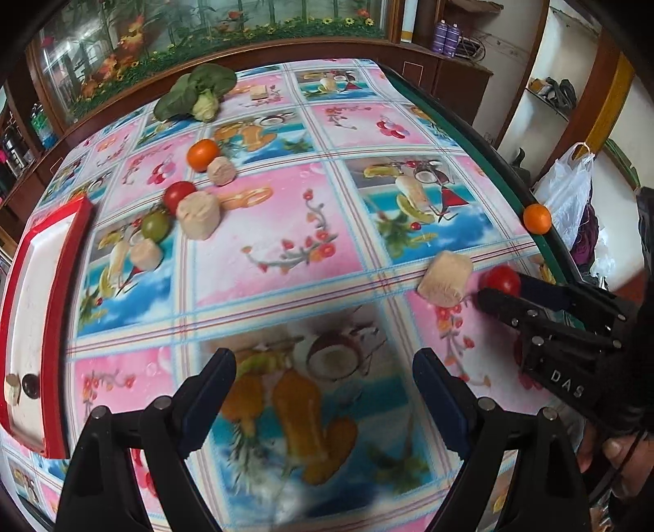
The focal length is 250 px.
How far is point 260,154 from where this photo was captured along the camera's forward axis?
0.23 metres

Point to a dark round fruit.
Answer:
(30, 386)

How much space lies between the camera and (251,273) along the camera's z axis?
0.17 metres

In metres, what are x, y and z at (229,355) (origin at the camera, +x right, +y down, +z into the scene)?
(-0.041, 0.032, 0.102)

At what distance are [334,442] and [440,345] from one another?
9.0cm

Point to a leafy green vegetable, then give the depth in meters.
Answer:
(196, 94), 0.248 meters

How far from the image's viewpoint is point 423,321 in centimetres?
15.6

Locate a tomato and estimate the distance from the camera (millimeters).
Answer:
(178, 194), 174 millimeters

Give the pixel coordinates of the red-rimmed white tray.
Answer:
(65, 262)

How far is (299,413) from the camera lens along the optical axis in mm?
130

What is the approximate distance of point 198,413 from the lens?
0.07m

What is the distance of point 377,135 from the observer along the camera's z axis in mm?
256

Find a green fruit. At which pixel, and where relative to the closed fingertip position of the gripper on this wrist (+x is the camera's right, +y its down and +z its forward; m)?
(155, 224), offset (-0.138, -0.082, 0.039)

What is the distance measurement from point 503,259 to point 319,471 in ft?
0.71

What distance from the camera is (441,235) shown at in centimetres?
18.9

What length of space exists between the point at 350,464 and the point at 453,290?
11.9 centimetres

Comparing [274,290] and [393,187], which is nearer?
[274,290]

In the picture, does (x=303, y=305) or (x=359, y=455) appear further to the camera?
(x=303, y=305)

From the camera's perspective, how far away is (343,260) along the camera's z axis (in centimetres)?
17.7

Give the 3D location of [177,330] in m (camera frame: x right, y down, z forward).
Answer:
(-0.101, 0.034, 0.151)

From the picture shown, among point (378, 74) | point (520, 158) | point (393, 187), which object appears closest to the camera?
point (393, 187)

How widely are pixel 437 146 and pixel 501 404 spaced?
282 millimetres
